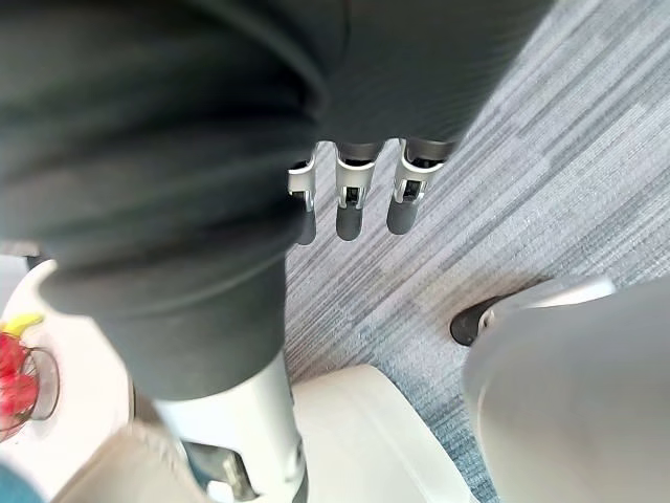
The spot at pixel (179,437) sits 73 millimetres from the camera.
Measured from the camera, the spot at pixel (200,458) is 72 millimetres away.
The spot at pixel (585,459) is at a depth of 150 millimetres.
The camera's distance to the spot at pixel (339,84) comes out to 63 millimetres.
